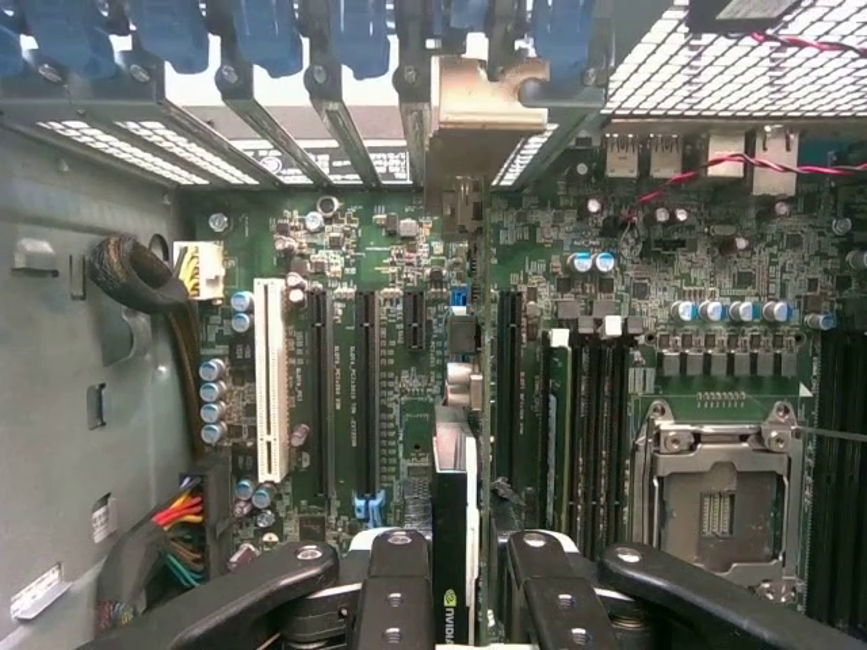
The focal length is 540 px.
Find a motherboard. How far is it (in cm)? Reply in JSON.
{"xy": [648, 337], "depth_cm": 23.3}
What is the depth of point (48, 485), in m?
0.15
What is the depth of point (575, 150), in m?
0.22
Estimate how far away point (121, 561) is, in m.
0.18
